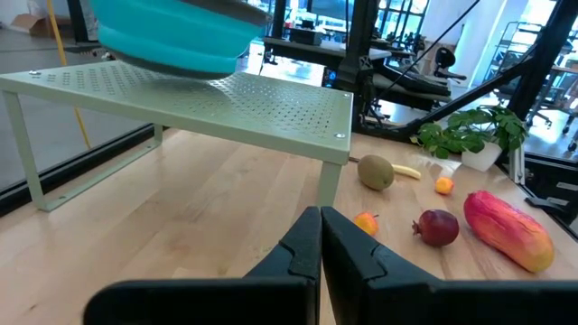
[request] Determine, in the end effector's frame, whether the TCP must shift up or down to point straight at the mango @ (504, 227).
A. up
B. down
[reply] B.
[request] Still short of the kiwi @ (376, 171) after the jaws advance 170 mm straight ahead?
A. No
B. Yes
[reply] B.
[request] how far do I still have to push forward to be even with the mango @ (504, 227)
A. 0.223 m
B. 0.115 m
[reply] A.
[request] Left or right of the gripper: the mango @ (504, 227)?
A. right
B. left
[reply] A.
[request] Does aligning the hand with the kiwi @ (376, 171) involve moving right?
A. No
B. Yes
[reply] B.
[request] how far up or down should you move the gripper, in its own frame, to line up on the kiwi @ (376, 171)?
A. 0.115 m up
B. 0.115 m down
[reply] B.
